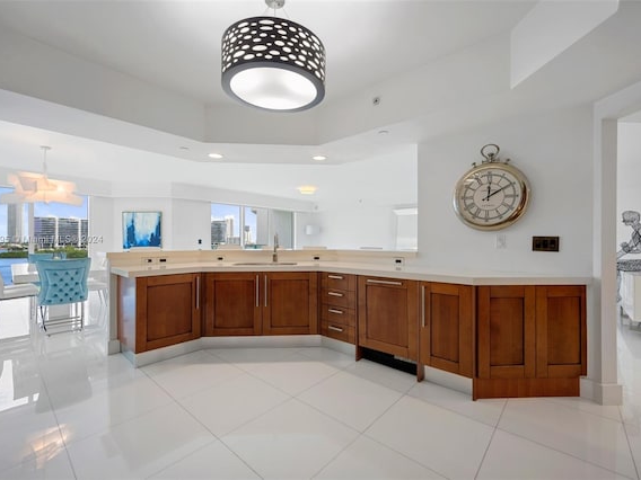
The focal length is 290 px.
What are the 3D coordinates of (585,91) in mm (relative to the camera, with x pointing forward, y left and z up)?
(1919, -1768, 992)

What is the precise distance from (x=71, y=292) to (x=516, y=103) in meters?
4.95

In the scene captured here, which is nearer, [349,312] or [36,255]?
[349,312]

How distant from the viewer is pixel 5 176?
5.19 metres

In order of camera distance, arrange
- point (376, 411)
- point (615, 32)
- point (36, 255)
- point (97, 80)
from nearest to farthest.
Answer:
1. point (615, 32)
2. point (376, 411)
3. point (97, 80)
4. point (36, 255)

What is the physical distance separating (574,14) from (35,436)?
3.66 m

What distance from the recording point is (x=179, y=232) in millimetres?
6903

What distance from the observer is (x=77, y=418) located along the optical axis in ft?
5.86

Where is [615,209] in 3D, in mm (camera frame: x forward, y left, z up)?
(2025, -2079, 219)

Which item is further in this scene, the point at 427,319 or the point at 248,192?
the point at 248,192

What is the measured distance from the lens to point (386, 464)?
1.44 m

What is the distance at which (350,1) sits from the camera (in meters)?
1.65

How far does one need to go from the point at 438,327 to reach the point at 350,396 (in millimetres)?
847

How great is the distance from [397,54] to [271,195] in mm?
6952

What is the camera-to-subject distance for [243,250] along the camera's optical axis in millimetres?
3597

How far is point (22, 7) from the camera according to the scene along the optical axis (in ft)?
5.57

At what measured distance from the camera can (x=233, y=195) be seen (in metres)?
7.84

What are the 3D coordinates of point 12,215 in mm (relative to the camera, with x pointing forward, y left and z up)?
(5326, 5759, 454)

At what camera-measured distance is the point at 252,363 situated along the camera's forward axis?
2.65 metres

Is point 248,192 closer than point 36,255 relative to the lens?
No

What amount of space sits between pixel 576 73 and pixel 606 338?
1771mm

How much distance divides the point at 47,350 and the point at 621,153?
24.5 feet

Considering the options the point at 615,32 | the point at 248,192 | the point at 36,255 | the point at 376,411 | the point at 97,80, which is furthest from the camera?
the point at 248,192
